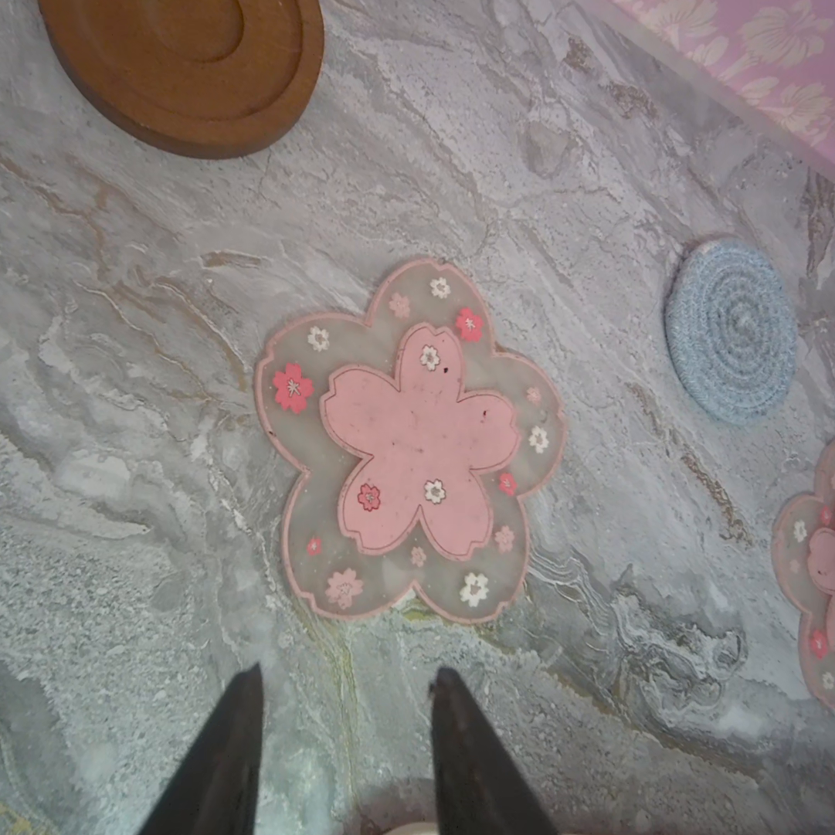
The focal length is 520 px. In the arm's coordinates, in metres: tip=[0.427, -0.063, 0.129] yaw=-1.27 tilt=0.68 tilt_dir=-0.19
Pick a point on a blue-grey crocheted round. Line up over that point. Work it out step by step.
Blue-grey crocheted round: at (731, 329)
Spot straight below the gripper: (235, 576)
Error right in the picture ~ 0.285 m
Error up in the picture ~ 0.114 m
Picture right, in the arm's axes = (cos(yaw), sin(yaw)) = (cos(-1.27), sin(-1.27)) = (0.296, -0.955)
Picture up, in the arm's axes = (-sin(yaw), cos(yaw)) = (0.955, 0.296)
Move = error right * picture right + error up * picture up = 0.285 * (0.296, -0.955) + 0.114 * (0.955, 0.296) = (0.193, -0.238) m
Target = tip + move = (0.427, -0.063) + (0.193, -0.238) = (0.620, -0.301) m
Distance to move = sqrt(0.193**2 + (-0.238)**2) = 0.306 m
Lined up to begin with (within 0.02 m)? 0.306 >= 0.02, so no
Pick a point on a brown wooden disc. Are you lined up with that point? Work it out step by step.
Brown wooden disc: at (178, 42)
Spot straight below the gripper: (235, 576)
Error right in the picture ~ -0.028 m
Error up in the picture ~ 0.197 m
Picture right, in the arm's axes = (cos(yaw), sin(yaw)) = (cos(-1.27), sin(-1.27)) = (0.296, -0.955)
Picture up, in the arm's axes = (-sin(yaw), cos(yaw)) = (0.955, 0.296)
Move = error right * picture right + error up * picture up = -0.028 * (0.296, -0.955) + 0.197 * (0.955, 0.296) = (0.180, 0.085) m
Target = tip + move = (0.427, -0.063) + (0.180, 0.085) = (0.607, 0.022) m
Distance to move = sqrt(0.180**2 + 0.085**2) = 0.199 m
Lined up (within 0.02 m)? 0.199 >= 0.02, so no
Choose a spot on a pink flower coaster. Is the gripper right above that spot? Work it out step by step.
Pink flower coaster: at (410, 441)
Spot straight below the gripper: (235, 576)
Error right in the picture ~ 0.076 m
Error up in the picture ~ 0.050 m
Picture right, in the arm's axes = (cos(yaw), sin(yaw)) = (cos(-1.27), sin(-1.27)) = (0.296, -0.955)
Picture up, in the arm's axes = (-sin(yaw), cos(yaw)) = (0.955, 0.296)
Move = error right * picture right + error up * picture up = 0.076 * (0.296, -0.955) + 0.050 * (0.955, 0.296) = (0.070, -0.058) m
Target = tip + move = (0.427, -0.063) + (0.070, -0.058) = (0.497, -0.121) m
Distance to move = sqrt(0.070**2 + (-0.058)**2) = 0.091 m
Lined up (within 0.02 m)? 0.091 >= 0.02, so no
